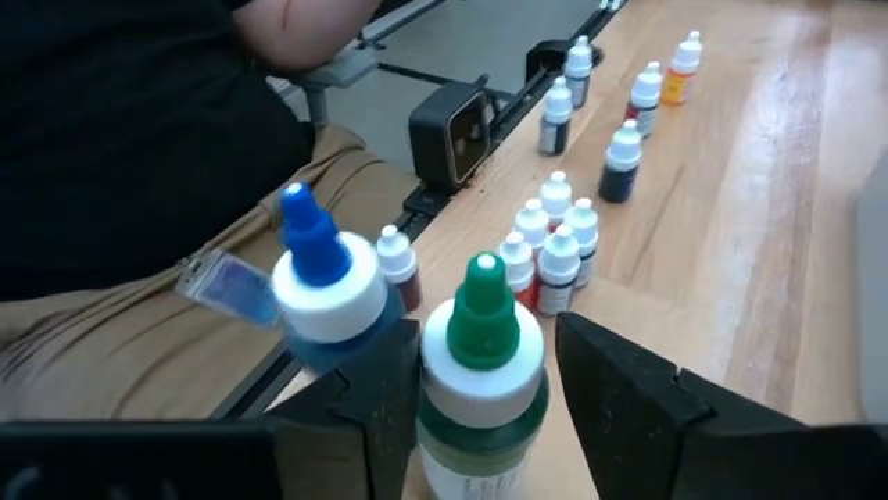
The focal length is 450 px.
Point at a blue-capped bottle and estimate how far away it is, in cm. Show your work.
Pixel: (340, 304)
Opposite edges: (275, 296), (370, 244)
Size in the image = √((370 − 275)² + (296 − 244)²) = 108 px
True size ≈ 2.6 cm
Depth = focal length × true size / size in the image = 450 × 2.6 / 108 = 10.8 cm
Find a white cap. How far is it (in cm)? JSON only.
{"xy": [396, 254], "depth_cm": 19.4}
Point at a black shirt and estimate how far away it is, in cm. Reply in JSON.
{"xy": [153, 134], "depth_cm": 45.8}
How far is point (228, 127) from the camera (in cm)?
51.3
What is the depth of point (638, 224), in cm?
25.1
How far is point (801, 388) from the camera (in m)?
0.182
